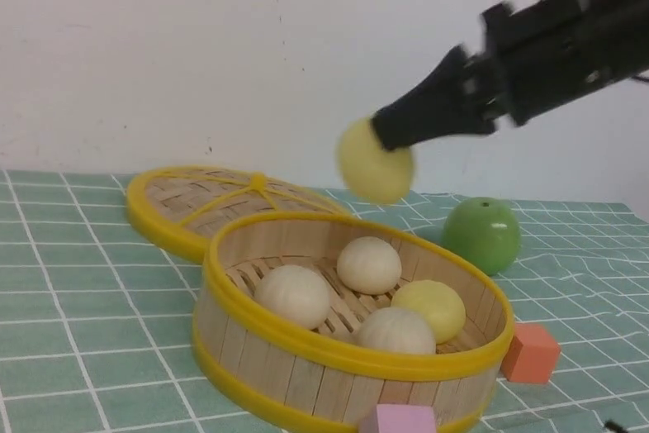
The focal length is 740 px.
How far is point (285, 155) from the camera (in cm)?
82.4
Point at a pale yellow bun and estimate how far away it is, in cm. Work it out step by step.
Position in the image: (375, 171)
Endpoints: (339, 140), (409, 190)
Span in the image = sqrt((409 - 339)^2 + (190 - 140)^2) = 86 px
Actual span: about 6.0 cm
Distance from the camera = focal length * actual span / span in the image = 740 * 6.0 / 86 = 51.6 cm
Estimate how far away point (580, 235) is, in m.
0.970
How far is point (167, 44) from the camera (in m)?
0.695
